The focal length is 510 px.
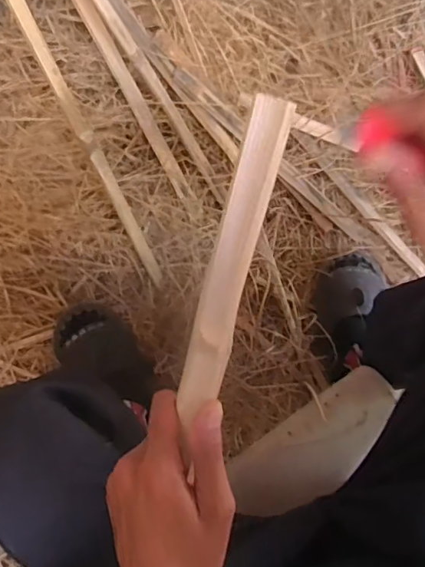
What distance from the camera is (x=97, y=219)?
866 millimetres

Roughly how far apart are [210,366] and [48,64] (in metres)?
0.488

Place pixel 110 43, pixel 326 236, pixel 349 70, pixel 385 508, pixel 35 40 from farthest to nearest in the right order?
1. pixel 349 70
2. pixel 326 236
3. pixel 110 43
4. pixel 35 40
5. pixel 385 508

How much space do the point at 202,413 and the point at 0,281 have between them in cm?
64.6

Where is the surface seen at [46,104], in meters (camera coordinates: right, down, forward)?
(-0.259, -0.279, 0.810)

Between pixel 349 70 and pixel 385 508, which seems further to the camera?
pixel 349 70

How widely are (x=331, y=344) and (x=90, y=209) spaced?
18.31 inches

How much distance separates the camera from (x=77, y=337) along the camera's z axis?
86.3 centimetres

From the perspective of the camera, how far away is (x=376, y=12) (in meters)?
1.089

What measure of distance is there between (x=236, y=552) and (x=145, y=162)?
60.5cm

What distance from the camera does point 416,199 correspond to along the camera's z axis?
269mm

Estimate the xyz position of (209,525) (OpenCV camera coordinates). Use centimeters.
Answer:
(-0.2, 15.0, 31.9)

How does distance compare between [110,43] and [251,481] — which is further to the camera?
[110,43]

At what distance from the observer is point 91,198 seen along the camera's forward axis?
2.802 feet

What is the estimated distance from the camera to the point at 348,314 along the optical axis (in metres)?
0.895

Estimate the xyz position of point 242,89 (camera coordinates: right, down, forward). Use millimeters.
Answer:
(54, -353, 934)

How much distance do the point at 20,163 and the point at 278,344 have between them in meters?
0.518

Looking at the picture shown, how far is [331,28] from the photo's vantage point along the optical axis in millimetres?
1071

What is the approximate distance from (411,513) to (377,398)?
0.680ft

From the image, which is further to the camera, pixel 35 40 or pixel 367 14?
pixel 367 14

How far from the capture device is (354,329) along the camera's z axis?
85.2 cm

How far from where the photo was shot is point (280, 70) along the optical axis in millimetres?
992

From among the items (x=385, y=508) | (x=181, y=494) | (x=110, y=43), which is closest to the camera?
(x=181, y=494)
